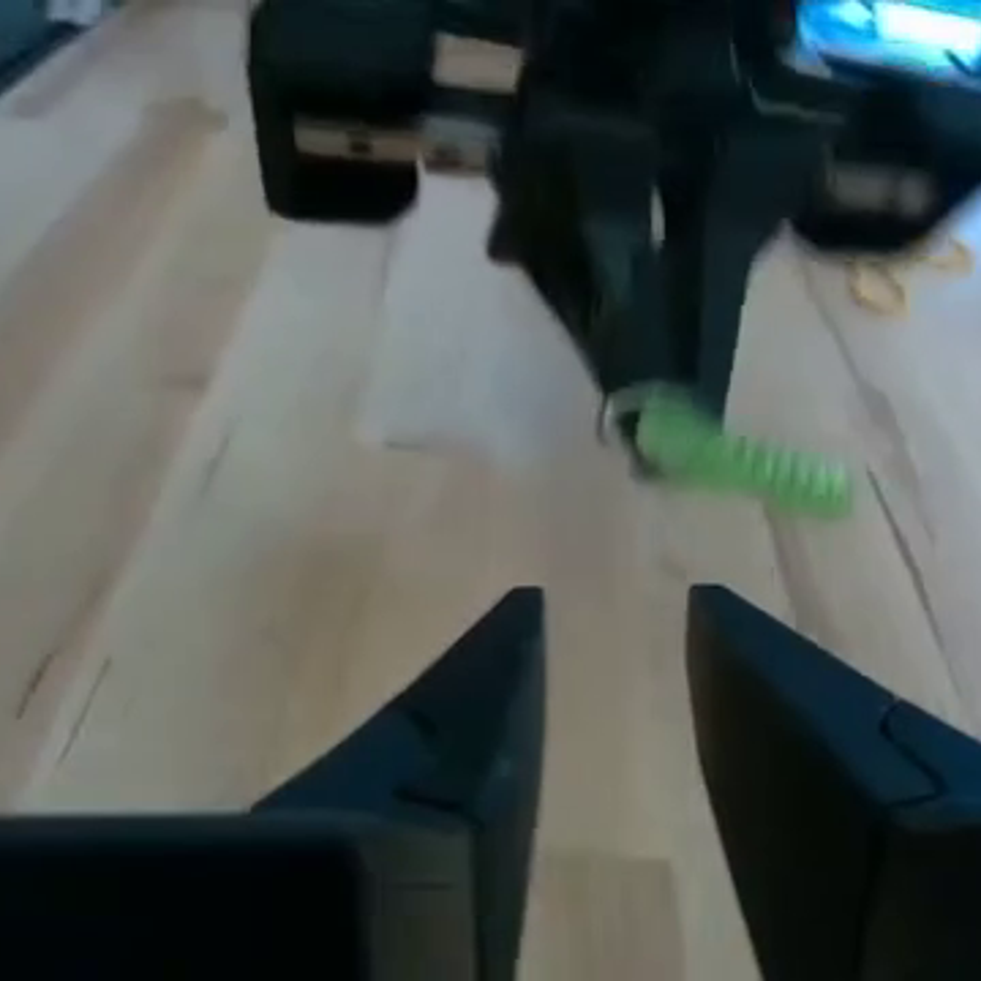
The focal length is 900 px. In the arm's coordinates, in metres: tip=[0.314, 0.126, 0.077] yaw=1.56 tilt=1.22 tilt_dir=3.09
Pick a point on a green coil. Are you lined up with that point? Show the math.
Green coil: at (704, 459)
Going straight down, the gripper lands at: (550, 956)
Gap right in the picture ≈ 0.026 m
Gap up in the picture ≈ 0.080 m
Picture right, in the arm's axes = (cos(yaw), sin(yaw)) = (cos(1.56), sin(1.56)) = (0.011, 1.000)
Picture up, in the arm's axes = (-sin(yaw), cos(yaw)) = (-1.000, 0.011)
Move = gap right · picture right + gap up · picture up = 0.026 · (0.011, 1.000) + 0.080 · (-1.000, 0.011) = (-0.080, 0.027) m
Target = tip + move = (0.314, 0.126) + (-0.080, 0.027) = (0.234, 0.153) m
Distance to move = √((-0.080)² + 0.027²) = 0.084 m
Lined up (within 0.02 m)? 0.084 ≥ 0.02, so no
